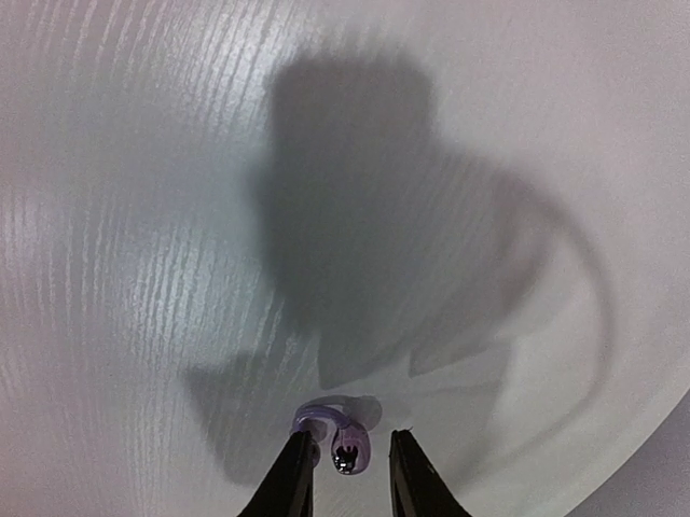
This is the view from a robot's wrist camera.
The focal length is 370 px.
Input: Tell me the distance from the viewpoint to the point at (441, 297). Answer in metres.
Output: Approximately 0.105 metres.
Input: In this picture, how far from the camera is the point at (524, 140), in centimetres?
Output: The depth is 8.8 centimetres.
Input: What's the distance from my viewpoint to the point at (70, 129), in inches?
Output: 2.7 inches, roughly.
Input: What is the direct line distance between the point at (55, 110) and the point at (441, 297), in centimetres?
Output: Best guess: 11.8 centimetres.
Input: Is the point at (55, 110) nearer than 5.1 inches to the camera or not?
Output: Yes
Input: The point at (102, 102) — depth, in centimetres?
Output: The point at (102, 102) sits about 6.9 centimetres away.
